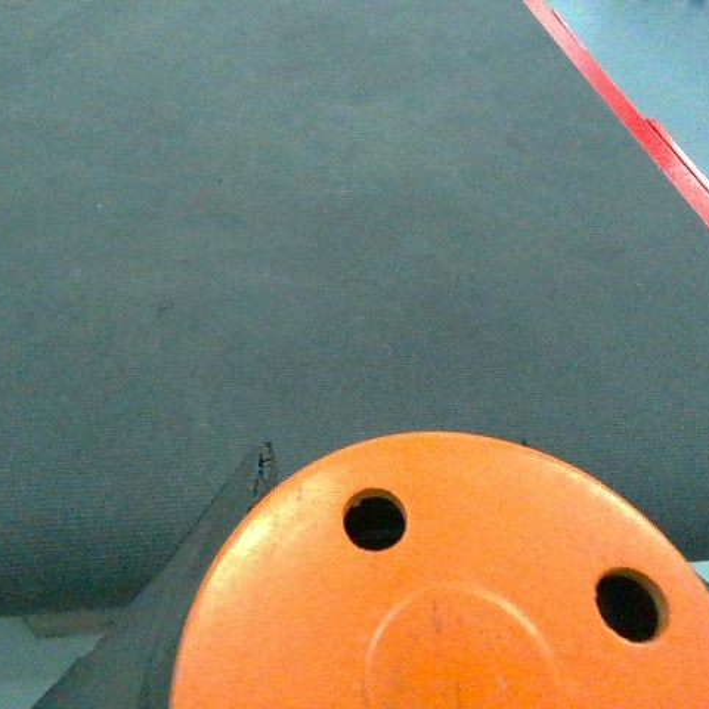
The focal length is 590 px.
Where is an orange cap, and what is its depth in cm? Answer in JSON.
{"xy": [427, 569], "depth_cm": 6.6}
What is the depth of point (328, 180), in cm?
46.5
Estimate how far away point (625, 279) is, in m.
0.403
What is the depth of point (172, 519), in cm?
27.0
